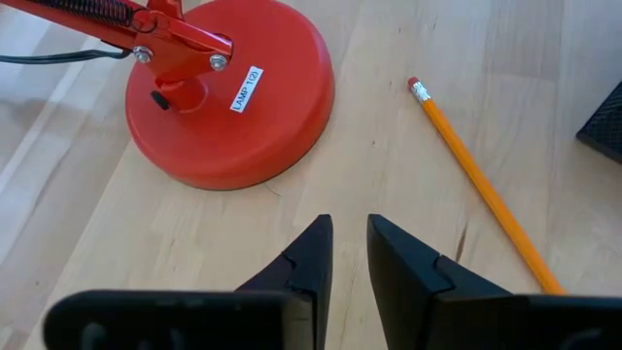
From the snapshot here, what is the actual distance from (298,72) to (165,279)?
15.4 cm

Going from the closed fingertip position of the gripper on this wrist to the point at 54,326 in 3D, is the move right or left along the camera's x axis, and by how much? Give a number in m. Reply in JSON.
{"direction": "left", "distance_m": 0.040}

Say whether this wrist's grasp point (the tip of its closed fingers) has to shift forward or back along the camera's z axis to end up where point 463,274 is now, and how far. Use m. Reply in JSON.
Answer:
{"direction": "back", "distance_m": 0.044}

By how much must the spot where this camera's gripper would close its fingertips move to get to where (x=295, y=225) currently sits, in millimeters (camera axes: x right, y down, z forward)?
(-21, 10, 83)

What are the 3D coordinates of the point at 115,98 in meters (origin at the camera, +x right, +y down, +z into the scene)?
(-0.160, -0.064, 0.251)

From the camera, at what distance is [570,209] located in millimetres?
174

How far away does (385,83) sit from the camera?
220 mm

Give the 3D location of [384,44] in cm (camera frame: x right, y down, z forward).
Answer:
(5.2, -9.9, 23.2)

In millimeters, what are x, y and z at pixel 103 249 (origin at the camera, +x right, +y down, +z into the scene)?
(-139, 47, 205)

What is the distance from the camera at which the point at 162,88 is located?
0.183m

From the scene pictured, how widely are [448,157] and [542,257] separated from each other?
0.241 ft

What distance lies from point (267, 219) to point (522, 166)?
15.7 cm

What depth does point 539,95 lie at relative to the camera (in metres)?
0.201

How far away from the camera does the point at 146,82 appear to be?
0.216 metres

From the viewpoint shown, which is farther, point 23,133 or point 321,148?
point 23,133

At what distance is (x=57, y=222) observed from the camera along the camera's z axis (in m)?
0.217

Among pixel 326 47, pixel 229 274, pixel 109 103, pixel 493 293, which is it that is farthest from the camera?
pixel 109 103

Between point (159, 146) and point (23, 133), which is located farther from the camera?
point (23, 133)

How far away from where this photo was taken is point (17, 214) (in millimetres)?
224

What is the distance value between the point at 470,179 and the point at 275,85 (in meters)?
0.134

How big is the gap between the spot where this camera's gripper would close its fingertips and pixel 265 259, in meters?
0.092

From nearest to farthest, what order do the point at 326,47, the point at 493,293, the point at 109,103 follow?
the point at 493,293 < the point at 326,47 < the point at 109,103

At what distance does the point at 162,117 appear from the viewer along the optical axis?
204mm

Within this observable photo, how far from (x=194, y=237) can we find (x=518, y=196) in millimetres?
197

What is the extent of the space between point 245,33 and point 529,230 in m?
0.218

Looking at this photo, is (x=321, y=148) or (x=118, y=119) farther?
(x=118, y=119)

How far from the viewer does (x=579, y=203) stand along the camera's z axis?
0.572ft
